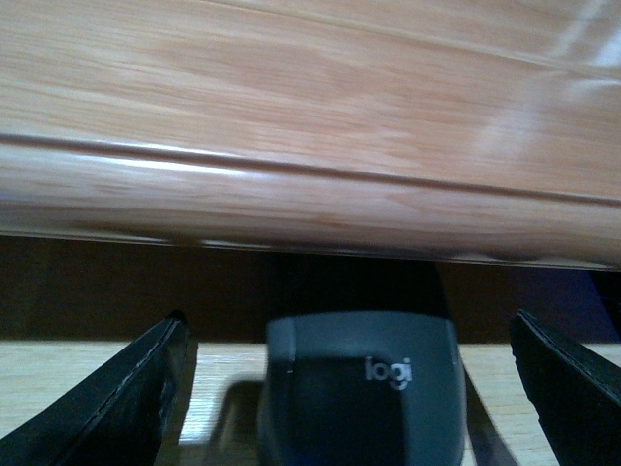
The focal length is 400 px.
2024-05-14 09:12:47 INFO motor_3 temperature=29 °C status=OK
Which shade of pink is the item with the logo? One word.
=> Grey
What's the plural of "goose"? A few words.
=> It is "geese"
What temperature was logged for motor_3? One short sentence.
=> The logged temperature was 29 °C.
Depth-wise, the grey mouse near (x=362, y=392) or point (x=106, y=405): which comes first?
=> point (x=106, y=405)
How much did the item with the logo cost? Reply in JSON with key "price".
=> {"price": "can't tell from the photo"}
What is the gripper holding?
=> Nothing, its fingers are open
